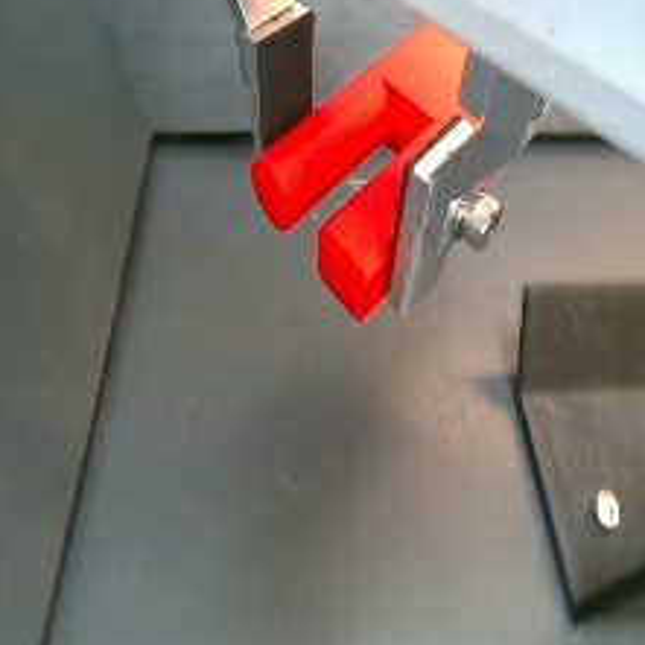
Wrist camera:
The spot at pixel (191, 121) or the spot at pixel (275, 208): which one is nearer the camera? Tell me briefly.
The spot at pixel (275, 208), it seems.
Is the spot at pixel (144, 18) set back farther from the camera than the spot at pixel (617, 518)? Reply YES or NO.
YES
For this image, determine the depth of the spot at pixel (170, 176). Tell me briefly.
Depth: 29.1cm.
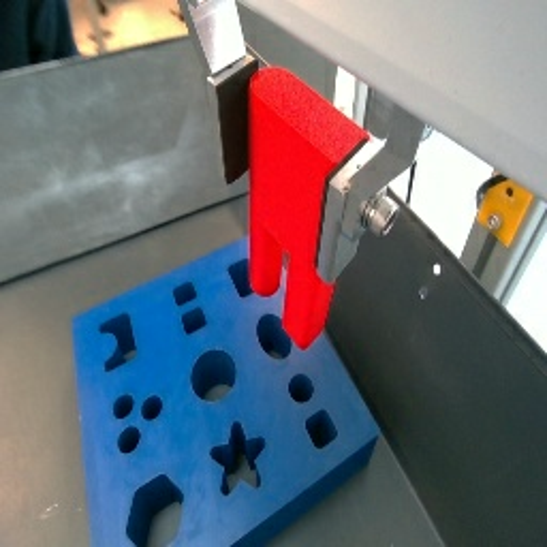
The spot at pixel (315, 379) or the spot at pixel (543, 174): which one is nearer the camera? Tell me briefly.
The spot at pixel (543, 174), it seems.
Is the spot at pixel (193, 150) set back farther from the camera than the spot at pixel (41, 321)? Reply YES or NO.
YES
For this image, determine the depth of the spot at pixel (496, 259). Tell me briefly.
Depth: 27.9cm.
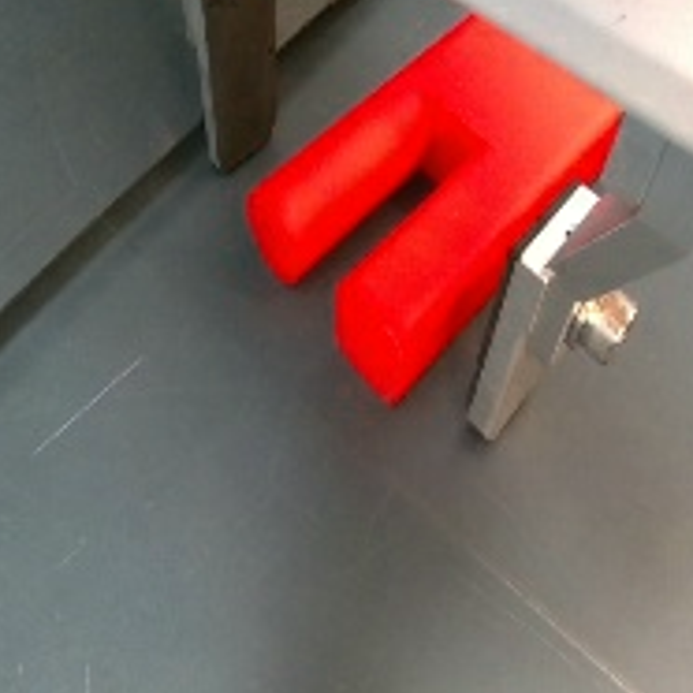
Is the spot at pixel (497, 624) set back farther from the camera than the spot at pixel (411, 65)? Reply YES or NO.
NO
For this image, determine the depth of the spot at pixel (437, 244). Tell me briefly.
Depth: 13.2cm.
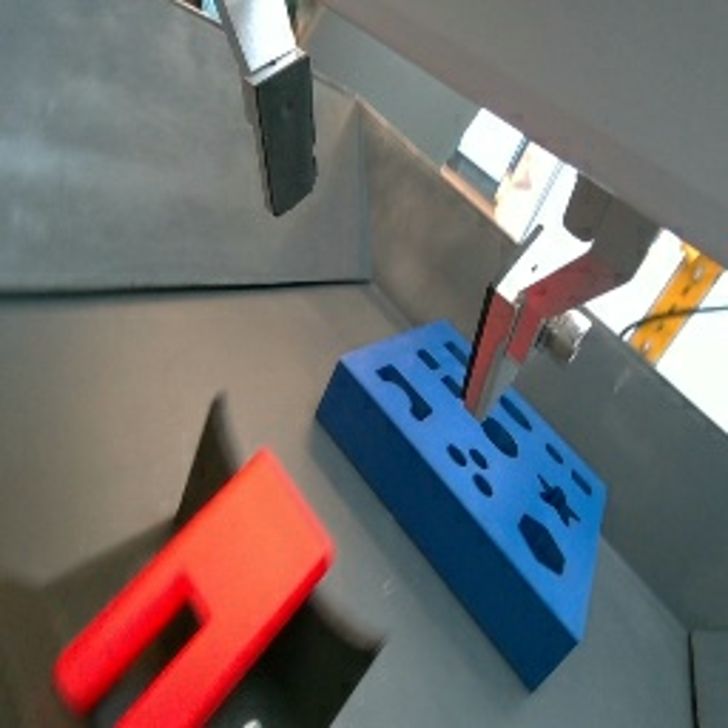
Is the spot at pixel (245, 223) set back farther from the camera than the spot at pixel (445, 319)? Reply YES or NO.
NO
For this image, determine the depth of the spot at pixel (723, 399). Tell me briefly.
Depth: 70.3cm.
